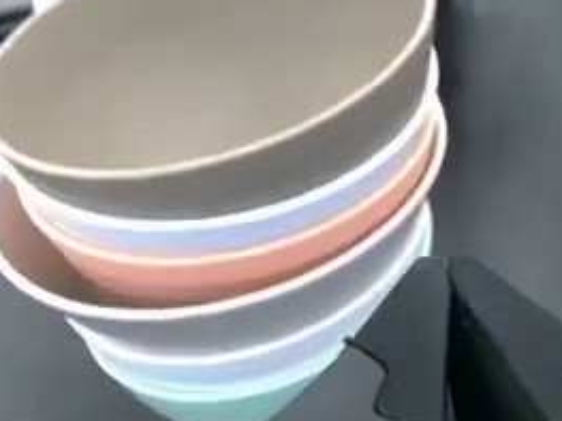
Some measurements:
What's the depth to the spot at pixel (436, 325) in inches? Answer: roughly 3.1 inches
does the spot at pixel (466, 129) sit closer to the lens than the spot at pixel (347, 400) does Answer: no
How much distance separates the camera from the spot at pixel (503, 146) in inches? Answer: roughly 16.2 inches
between the spot at pixel (539, 289) and the spot at pixel (272, 255) which is further from camera Answer: the spot at pixel (539, 289)
Estimate the camera's range to the spot at pixel (95, 255). Measure in inches. Answer: roughly 8.2 inches
